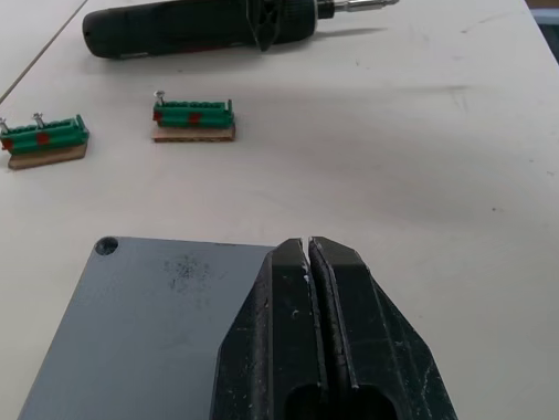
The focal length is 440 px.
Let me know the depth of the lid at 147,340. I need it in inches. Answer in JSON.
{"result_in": 4.9}
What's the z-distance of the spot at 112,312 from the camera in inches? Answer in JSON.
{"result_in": 5.1}
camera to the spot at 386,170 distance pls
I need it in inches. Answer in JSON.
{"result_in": 9.5}
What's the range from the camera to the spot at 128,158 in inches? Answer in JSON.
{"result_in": 9.9}
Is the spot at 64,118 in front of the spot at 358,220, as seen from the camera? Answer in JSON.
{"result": false}
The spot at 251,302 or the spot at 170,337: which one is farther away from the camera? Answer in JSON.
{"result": "spot at 170,337"}
